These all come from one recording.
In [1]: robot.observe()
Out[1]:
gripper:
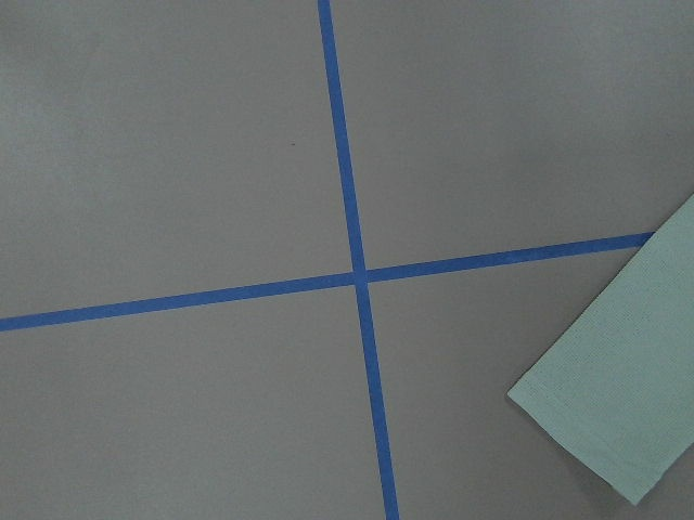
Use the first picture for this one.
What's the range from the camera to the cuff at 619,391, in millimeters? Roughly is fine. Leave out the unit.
381
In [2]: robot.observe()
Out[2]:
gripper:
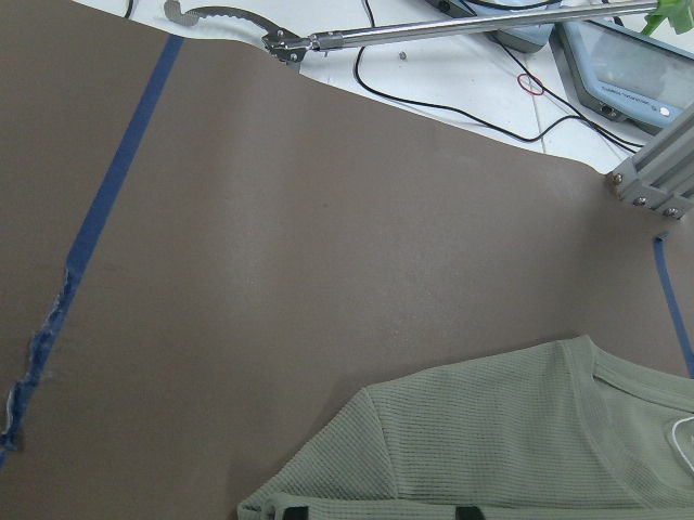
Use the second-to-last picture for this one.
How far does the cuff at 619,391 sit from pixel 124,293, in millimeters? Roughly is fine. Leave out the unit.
390
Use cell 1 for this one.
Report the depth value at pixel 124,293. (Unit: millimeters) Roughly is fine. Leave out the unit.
400
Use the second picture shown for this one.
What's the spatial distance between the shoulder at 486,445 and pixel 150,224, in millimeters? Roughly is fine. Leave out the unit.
216
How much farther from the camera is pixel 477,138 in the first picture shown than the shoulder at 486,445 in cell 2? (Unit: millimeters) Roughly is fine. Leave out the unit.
132
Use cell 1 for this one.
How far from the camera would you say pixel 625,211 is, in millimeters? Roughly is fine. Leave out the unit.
393
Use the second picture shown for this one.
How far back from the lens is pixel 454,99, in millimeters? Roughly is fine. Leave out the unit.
613
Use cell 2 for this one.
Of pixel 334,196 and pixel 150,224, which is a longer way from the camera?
pixel 334,196
